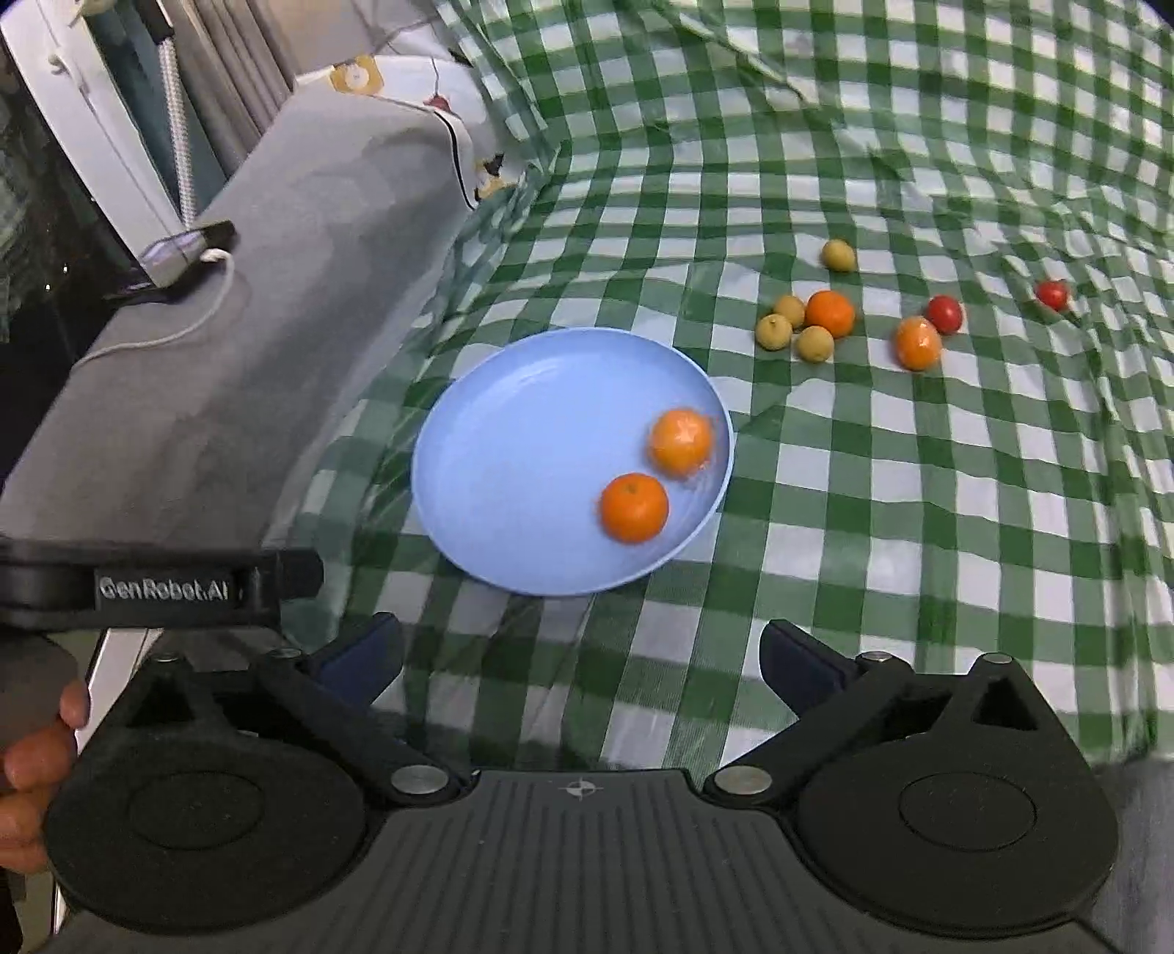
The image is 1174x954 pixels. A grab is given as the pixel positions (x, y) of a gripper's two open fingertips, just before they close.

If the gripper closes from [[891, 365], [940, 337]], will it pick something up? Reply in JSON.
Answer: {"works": true}

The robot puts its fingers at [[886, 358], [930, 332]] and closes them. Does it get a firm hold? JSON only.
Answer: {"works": true}

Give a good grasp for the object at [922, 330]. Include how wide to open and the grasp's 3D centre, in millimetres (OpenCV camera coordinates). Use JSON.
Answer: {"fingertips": [[878, 317], [954, 383]], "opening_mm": 79, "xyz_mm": [242, -104, 338]}

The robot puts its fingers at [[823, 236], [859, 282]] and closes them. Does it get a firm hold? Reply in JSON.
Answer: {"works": true}

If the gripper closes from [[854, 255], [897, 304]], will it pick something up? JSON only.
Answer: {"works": false, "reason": "slips"}

